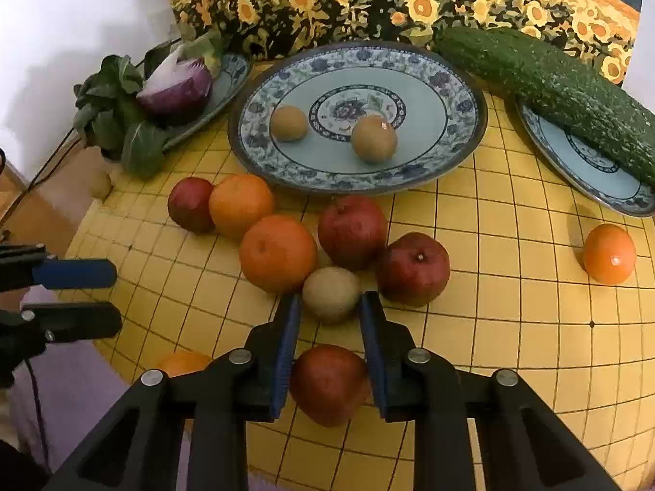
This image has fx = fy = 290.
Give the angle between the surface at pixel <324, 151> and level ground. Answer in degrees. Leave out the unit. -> 2
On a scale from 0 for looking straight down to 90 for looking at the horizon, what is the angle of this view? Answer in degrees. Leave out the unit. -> 29
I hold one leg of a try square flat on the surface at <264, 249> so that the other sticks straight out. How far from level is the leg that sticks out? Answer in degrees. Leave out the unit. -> 82
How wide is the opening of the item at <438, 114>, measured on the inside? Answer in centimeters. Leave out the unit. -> 16
